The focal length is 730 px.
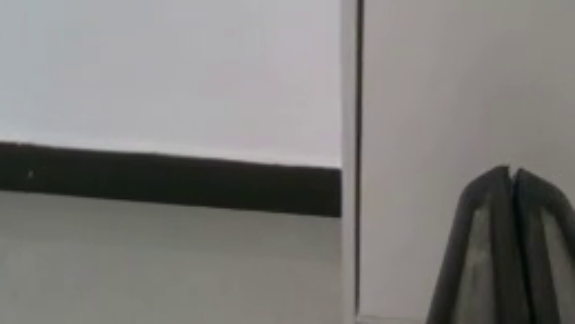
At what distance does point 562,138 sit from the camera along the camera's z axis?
0.487 metres

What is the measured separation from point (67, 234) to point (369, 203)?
0.499 meters

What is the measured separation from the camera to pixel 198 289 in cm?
85.8

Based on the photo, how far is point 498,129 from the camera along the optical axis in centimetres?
49.1

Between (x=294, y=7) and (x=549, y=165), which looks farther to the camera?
(x=294, y=7)

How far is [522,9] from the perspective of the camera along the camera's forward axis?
434 millimetres

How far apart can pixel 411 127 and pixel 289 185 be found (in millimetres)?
416

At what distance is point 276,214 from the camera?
928 millimetres

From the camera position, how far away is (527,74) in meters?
0.461

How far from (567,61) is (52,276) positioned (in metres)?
0.651

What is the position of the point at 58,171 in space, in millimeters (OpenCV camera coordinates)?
(-267, 15, 952)

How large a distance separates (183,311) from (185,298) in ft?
0.057

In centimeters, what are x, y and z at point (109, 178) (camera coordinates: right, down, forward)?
(-20.8, 2.2, 94.6)

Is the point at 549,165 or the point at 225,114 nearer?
the point at 549,165

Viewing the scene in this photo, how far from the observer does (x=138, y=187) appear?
3.106 feet

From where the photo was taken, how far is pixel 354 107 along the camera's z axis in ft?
1.627

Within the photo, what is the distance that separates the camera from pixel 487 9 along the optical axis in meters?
0.440

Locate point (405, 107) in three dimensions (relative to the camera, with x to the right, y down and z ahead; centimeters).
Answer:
(8.0, -3.8, 49.3)

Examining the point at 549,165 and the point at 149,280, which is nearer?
the point at 549,165

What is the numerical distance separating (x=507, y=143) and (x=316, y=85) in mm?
357

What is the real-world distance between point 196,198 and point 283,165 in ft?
0.406
